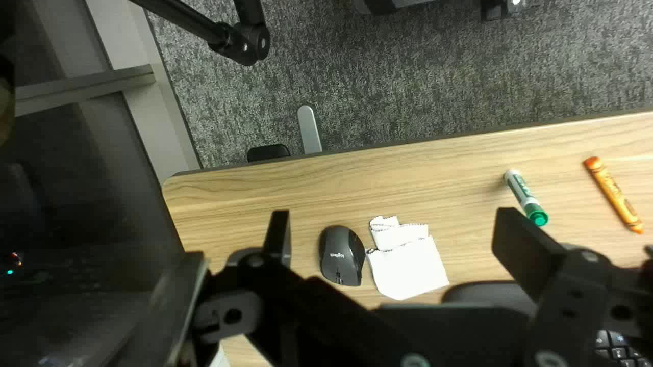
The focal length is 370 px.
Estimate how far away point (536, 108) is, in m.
1.16
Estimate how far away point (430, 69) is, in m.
1.18
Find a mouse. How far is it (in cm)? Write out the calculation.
Location: (340, 254)
Edges: (318, 254), (365, 257)
Span in pixels = sqrt((365 - 318)^2 + (257 - 254)^2) = 47 px
Physical span: about 7.0 cm
Distance from the camera = focal length * physical span / span in pixels = 370 * 7.0 / 47 = 55.1 cm
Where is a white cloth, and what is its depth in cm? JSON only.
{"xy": [408, 268], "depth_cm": 56.4}
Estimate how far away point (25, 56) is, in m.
1.44
